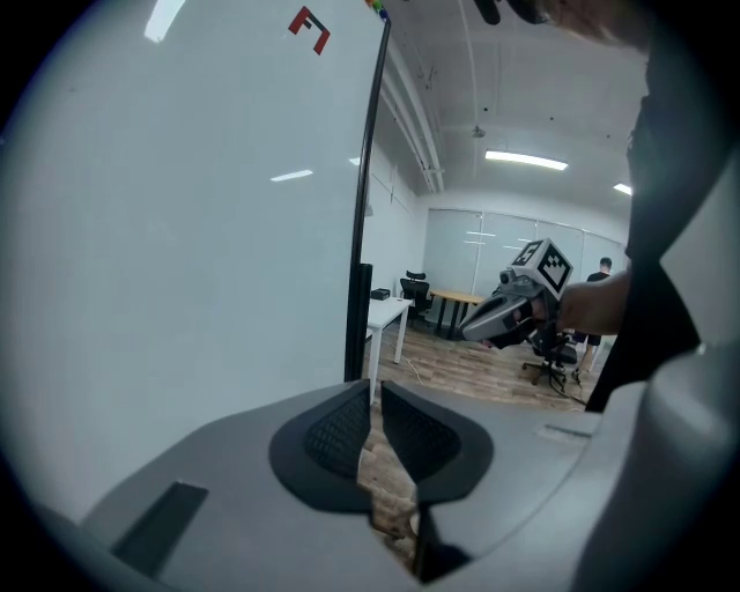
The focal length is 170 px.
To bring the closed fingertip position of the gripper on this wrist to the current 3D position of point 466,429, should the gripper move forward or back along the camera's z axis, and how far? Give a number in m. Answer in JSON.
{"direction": "back", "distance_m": 0.057}

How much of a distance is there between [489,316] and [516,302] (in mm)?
44

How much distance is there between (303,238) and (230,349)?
4.09 inches

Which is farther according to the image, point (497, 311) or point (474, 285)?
point (474, 285)

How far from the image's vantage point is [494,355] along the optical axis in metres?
2.322

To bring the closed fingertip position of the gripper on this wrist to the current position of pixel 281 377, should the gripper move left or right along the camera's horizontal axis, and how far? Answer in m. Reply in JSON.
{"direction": "left", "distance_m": 0.092}

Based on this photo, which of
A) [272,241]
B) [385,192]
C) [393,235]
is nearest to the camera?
[272,241]

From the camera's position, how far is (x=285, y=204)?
116mm

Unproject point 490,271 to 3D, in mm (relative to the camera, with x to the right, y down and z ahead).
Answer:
(2335, -483, 3056)

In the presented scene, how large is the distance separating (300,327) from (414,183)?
3.857 meters

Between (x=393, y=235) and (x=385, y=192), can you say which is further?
(x=393, y=235)

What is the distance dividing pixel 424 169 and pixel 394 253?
1516 millimetres

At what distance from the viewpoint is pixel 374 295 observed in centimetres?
184.8

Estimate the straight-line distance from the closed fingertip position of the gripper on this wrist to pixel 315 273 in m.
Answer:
0.112

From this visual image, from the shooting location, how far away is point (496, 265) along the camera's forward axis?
299.5cm

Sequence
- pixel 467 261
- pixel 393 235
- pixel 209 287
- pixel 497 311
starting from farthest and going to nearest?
pixel 467 261 → pixel 393 235 → pixel 497 311 → pixel 209 287

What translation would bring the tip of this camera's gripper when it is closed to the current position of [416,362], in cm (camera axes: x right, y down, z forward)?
(54.6, 79.1, 196.9)

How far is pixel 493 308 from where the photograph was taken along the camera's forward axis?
9.99 inches

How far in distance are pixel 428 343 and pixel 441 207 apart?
8.816ft

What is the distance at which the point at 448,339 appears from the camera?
9.171 ft

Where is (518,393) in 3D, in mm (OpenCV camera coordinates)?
(1639, 1107, 1467)

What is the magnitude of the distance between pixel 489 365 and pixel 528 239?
8.554ft

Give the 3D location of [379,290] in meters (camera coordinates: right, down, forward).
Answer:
(0.078, -0.052, 1.911)

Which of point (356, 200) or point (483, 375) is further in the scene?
point (483, 375)

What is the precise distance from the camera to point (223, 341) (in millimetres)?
91

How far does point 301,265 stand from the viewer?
0.145 m

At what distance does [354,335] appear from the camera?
0.252 m
